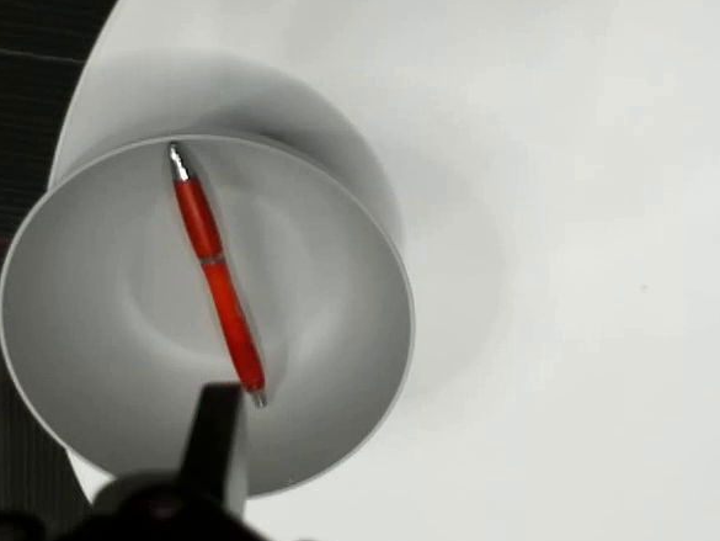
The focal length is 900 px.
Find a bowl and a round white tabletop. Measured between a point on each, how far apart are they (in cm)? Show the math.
Bowl: pixel (75, 327), depth ≈ 41.5 cm
Round white tabletop: pixel (604, 276), depth ≈ 43.3 cm
Difference across the image ≈ 25.0 cm
Depth difference = 43.3 - 41.5 = 1.8 cm
Total distance = sqrt(difference across the image^2 + depth difference^2) = sqrt(25.0^2 + 1.8^2) = 25.1 cm
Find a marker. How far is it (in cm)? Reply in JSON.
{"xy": [219, 276], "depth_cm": 41.0}
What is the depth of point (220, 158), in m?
0.397
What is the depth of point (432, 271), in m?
0.433
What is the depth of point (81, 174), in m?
0.354
